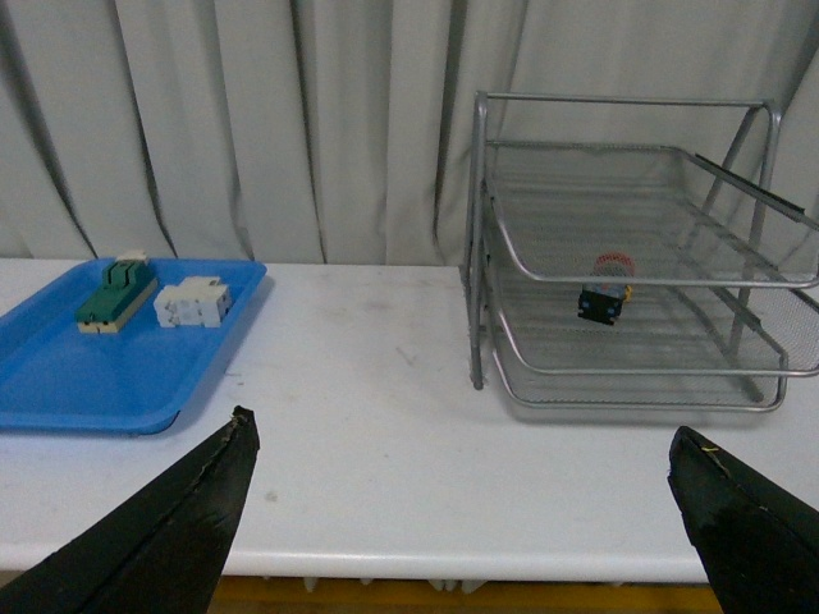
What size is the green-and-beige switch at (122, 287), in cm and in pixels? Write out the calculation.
Actual span: about 12.0 cm
Endpoints: (83, 332), (146, 261)
Span in the image = sqrt((146 - 83)^2 + (332 - 261)^2) = 95 px
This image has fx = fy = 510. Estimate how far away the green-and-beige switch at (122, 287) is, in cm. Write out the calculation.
Depth = focal length * actual span / span in the image = 510 * 12.0 / 95 = 64.4 cm
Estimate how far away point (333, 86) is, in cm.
59.9
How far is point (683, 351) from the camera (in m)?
0.569
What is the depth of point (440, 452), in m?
0.441
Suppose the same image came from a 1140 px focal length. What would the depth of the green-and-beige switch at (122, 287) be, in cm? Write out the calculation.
Depth = focal length * actual span / span in the image = 1140 * 12.0 / 95 = 144.0 cm
